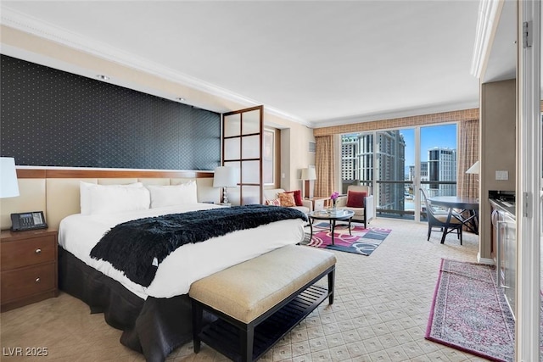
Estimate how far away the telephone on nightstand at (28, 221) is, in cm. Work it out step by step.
Endpoints: (11, 222), (45, 219)
Physical span ≈ 33.7 cm
Span in pixels = √((45 − 11)² + (222 − 219)²) = 34 px
Focal length ≈ 260 px
Depth = focal length × physical span / span in pixels = 260 × 33.7 / 34 = 257.7 cm
